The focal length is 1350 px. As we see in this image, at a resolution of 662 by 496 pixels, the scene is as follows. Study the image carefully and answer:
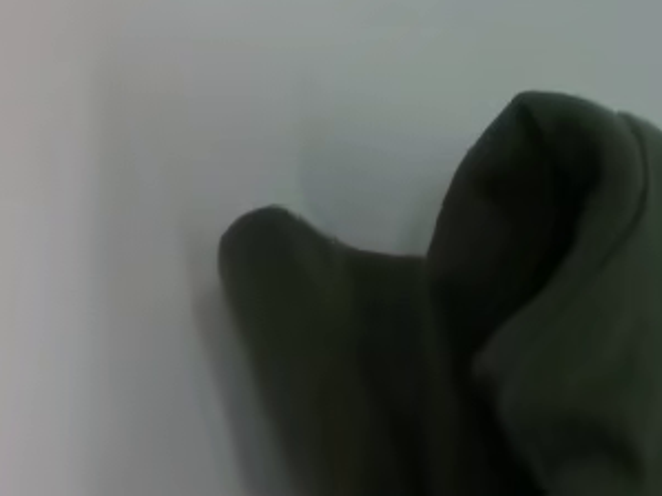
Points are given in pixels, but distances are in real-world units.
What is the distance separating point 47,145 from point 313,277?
4.6 cm

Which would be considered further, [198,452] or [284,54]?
[284,54]

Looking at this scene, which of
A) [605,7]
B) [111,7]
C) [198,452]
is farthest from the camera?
[605,7]

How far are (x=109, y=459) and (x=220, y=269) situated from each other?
0.136 ft

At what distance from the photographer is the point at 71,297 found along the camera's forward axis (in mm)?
203

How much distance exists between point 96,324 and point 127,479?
2.5cm

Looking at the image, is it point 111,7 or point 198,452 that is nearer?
point 198,452

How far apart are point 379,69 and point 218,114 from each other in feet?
0.145

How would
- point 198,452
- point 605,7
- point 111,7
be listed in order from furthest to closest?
point 605,7
point 111,7
point 198,452

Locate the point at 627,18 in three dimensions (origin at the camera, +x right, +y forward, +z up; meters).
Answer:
(0.074, 0.334, 0.057)

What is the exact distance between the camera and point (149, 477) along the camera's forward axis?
0.633ft

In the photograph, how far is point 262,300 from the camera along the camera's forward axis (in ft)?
0.720

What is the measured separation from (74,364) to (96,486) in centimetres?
1.9

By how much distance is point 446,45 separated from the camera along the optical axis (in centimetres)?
28.6

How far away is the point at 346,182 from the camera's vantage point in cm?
24.8

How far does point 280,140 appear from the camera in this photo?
244mm

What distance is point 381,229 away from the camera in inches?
9.71

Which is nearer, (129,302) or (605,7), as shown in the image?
(129,302)

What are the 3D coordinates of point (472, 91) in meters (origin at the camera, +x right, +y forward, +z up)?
(0.030, 0.283, 0.033)

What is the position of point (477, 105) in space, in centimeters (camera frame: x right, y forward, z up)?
(3.0, 28.2, 3.0)

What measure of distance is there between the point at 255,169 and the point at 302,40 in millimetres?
37

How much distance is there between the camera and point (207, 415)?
0.204 m

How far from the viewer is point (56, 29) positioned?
0.754ft
